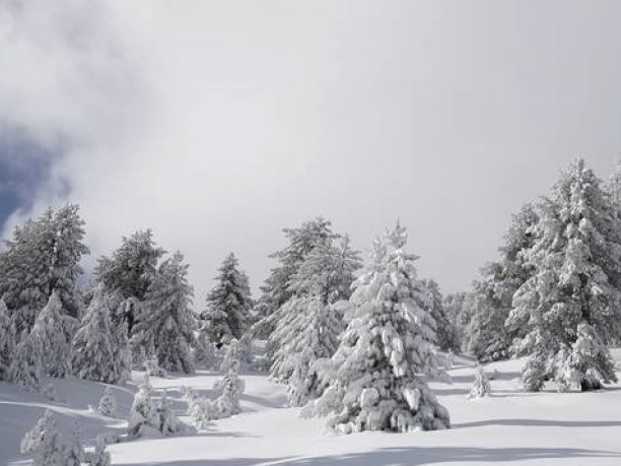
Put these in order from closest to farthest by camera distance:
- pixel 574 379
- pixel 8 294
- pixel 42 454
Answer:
pixel 42 454
pixel 574 379
pixel 8 294

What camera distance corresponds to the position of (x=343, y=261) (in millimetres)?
31232

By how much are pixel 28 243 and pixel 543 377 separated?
36799 mm

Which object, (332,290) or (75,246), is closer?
(332,290)

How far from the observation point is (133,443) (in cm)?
1524

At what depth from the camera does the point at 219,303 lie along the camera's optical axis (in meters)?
52.9

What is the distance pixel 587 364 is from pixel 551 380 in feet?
7.12

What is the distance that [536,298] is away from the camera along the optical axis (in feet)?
83.0

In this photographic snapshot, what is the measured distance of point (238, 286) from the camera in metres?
53.1

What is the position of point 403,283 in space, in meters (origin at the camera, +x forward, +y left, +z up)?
(15.38, -2.64, -1.44)

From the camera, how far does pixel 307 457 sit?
10814 millimetres

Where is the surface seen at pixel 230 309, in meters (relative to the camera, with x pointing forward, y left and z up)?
(52.95, 7.54, -7.30)

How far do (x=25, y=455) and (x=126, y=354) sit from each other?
18938mm

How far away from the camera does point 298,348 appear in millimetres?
28299

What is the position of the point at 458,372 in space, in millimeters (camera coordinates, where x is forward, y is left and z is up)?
(37975, -10439, -9817)

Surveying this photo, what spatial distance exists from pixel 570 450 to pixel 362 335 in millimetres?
6458

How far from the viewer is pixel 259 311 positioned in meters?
48.7

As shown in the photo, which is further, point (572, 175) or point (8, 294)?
point (8, 294)

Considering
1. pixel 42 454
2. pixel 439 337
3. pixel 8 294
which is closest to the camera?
pixel 42 454

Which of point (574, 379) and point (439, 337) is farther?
point (439, 337)

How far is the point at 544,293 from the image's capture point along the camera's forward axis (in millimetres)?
24691

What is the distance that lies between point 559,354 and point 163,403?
55.3 ft

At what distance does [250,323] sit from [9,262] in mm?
21011
